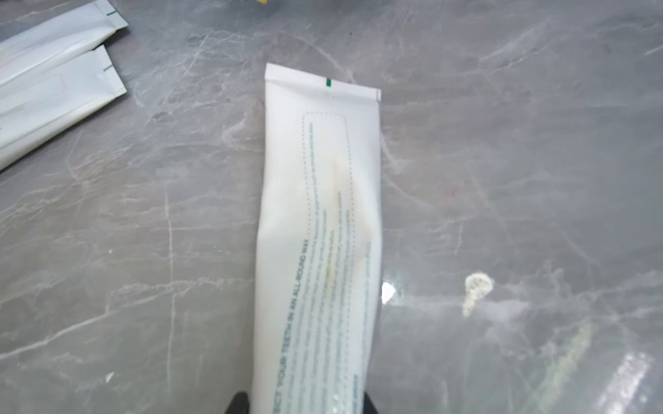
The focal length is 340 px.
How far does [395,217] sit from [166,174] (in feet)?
0.329

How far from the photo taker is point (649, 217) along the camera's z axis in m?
0.113

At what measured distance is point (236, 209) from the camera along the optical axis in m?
0.134

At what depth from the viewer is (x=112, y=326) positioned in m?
0.119

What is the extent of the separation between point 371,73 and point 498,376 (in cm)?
11.9

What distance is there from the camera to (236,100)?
160mm

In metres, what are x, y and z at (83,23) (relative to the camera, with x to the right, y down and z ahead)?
(-0.149, -0.103, 0.194)

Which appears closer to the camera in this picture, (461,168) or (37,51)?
(461,168)

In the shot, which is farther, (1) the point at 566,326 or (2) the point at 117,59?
(2) the point at 117,59

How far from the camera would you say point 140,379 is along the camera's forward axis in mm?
109

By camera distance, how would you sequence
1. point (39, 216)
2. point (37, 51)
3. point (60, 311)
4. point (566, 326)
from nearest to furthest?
point (566, 326)
point (60, 311)
point (39, 216)
point (37, 51)

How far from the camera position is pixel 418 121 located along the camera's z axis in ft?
0.462

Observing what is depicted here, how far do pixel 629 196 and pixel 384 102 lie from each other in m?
0.088

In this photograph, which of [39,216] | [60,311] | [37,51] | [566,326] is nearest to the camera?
[566,326]

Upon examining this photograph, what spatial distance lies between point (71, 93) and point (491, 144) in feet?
0.654

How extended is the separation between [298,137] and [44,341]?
0.123 metres

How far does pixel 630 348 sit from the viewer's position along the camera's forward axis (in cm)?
9.9

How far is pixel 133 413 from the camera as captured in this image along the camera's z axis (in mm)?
105

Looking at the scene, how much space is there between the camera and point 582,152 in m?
0.126

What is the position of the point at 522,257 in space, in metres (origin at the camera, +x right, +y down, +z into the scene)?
(0.060, 0.015, 0.113)

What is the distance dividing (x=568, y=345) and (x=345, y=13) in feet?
0.525

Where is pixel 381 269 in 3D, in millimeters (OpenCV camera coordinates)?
(16, 19, 114)

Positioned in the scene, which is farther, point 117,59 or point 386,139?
point 117,59
